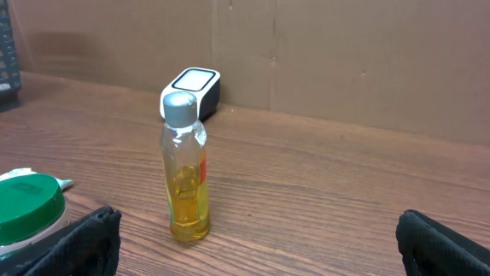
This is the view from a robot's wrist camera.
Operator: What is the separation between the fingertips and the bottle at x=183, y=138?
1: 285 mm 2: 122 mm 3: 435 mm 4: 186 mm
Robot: 4
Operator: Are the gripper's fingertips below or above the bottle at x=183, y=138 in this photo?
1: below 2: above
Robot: 1
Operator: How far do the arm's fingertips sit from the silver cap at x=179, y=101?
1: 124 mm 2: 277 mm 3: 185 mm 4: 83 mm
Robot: 3
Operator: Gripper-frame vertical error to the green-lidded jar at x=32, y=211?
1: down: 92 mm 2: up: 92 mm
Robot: 1
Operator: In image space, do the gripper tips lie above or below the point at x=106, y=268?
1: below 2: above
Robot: 2
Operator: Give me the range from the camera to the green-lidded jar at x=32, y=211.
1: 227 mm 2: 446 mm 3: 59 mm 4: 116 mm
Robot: 1
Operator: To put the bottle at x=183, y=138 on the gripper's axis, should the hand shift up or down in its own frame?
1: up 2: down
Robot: 2
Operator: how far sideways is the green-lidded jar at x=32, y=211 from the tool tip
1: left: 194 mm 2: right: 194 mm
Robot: 1
